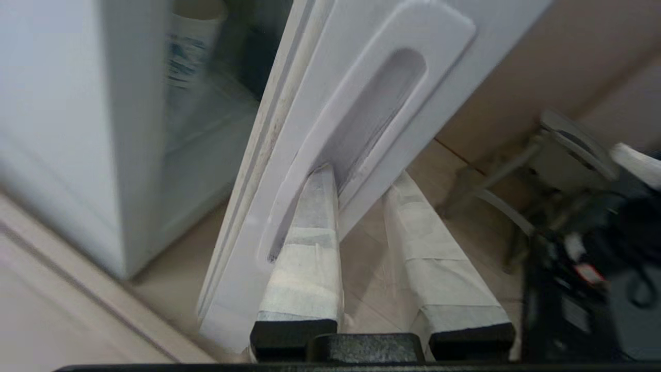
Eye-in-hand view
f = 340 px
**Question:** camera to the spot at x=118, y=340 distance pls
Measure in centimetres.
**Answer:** It's 27.6 cm away.

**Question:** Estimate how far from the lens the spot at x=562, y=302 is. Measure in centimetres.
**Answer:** That's 45.8 cm.

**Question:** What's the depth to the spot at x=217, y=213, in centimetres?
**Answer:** 39.8 cm.

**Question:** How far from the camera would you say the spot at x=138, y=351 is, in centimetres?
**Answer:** Somewhere near 28.1 cm.

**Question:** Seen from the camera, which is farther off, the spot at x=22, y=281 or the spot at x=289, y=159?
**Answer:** The farther one is the spot at x=22, y=281.

